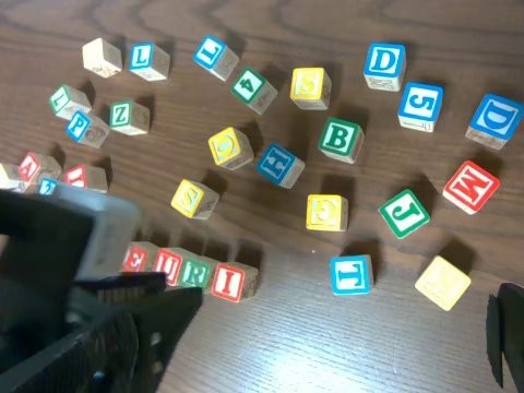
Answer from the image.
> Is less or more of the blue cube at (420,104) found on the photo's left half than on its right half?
less
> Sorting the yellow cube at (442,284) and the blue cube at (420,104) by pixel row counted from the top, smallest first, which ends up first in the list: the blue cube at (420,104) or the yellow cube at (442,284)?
the blue cube
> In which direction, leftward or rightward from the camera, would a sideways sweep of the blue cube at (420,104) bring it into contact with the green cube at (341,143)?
leftward
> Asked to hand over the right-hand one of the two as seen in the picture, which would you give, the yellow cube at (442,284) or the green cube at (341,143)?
the yellow cube
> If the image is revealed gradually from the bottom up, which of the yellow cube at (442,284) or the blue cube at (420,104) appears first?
the yellow cube
